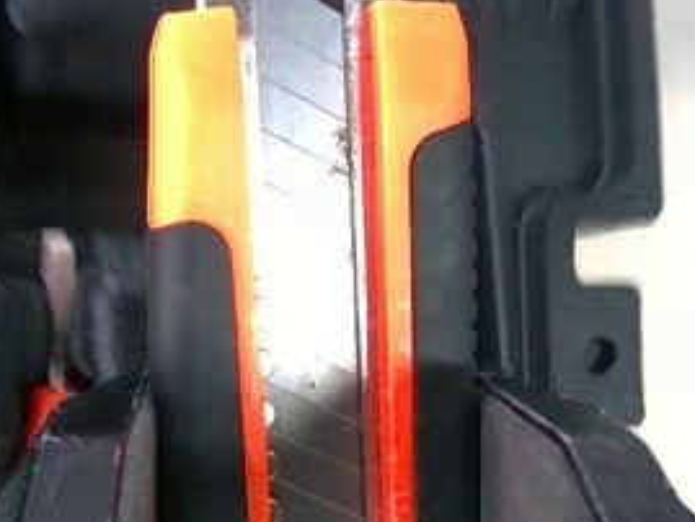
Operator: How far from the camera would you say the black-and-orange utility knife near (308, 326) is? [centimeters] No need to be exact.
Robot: about 10 cm
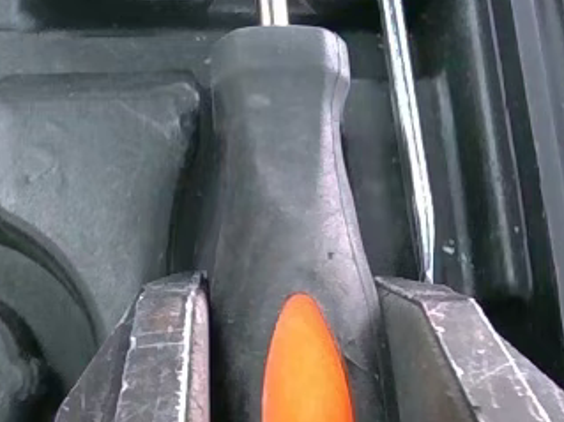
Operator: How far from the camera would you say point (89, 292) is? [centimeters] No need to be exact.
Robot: about 10 cm
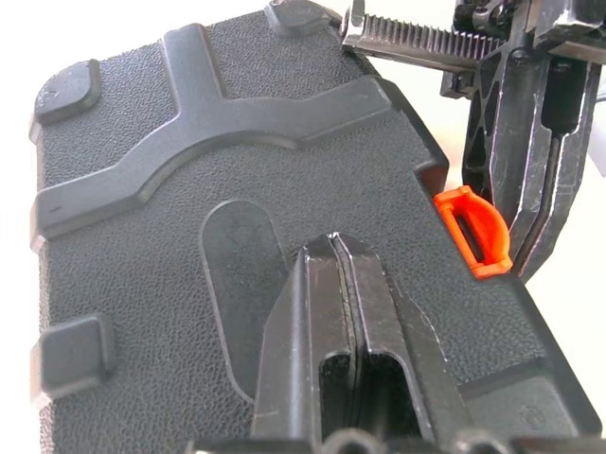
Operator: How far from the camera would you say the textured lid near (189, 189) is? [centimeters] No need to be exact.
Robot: about 12 cm
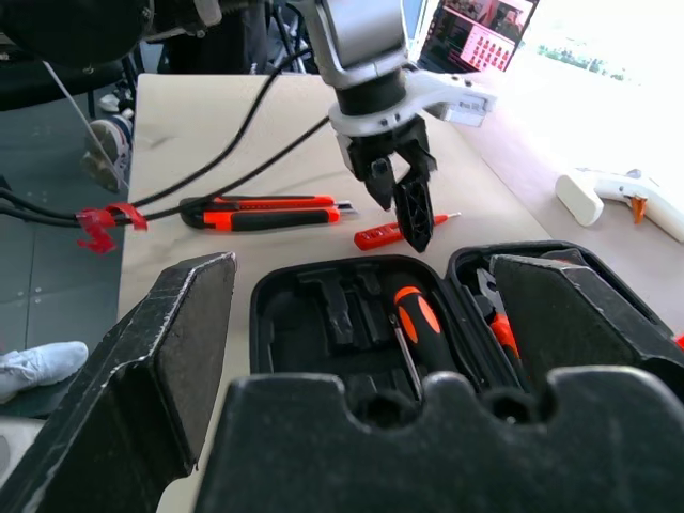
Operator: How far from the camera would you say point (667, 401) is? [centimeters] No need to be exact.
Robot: about 5 cm
